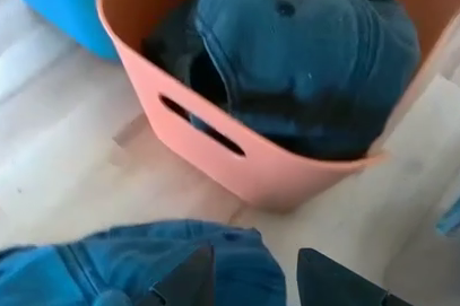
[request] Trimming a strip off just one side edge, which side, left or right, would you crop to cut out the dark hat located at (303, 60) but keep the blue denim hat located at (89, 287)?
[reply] right
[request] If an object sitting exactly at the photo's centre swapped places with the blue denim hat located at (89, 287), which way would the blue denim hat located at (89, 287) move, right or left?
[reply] right
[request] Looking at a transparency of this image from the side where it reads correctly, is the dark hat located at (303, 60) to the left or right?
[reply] right
